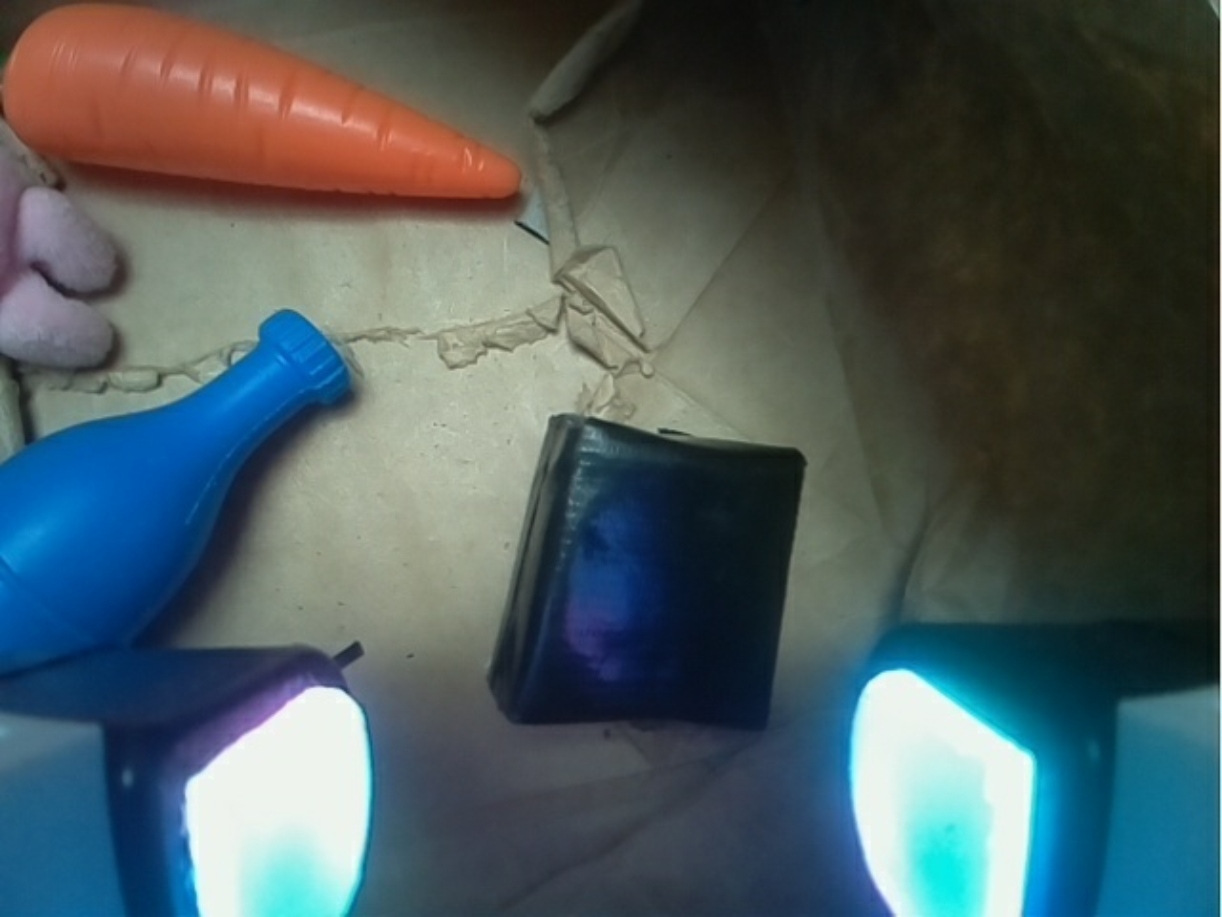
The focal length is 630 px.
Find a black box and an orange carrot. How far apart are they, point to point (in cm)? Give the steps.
Black box: at (646, 591), depth ≈ 9.3 cm
Orange carrot: at (125, 86), depth ≈ 9.5 cm
Difference across the image ≈ 11.7 cm
Depth difference = 9.5 - 9.3 = 0.2 cm
Total distance = sqrt(difference across the image^2 + depth difference^2) = sqrt(11.7^2 + 0.2^2) = 11.7 cm
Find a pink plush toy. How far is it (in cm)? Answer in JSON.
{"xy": [52, 249], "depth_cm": 9.9}
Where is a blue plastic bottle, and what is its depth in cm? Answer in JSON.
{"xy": [111, 501], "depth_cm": 8.6}
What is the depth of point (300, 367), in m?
0.103
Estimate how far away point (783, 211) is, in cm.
12.5
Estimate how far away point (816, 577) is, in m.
0.122
